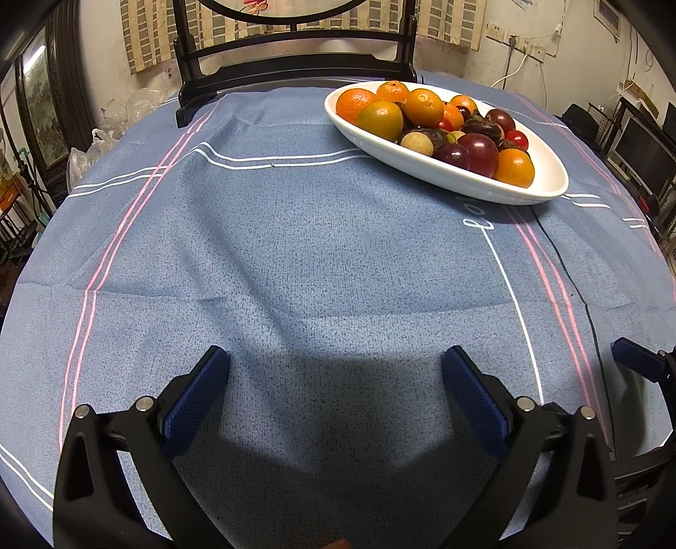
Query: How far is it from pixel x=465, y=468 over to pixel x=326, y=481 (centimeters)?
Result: 5.9
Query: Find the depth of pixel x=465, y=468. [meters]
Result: 0.078
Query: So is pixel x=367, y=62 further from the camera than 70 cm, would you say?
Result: no
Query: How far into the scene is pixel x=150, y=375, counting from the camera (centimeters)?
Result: 9.9
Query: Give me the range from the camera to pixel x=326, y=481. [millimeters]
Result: 79
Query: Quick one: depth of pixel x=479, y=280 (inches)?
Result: 5.3
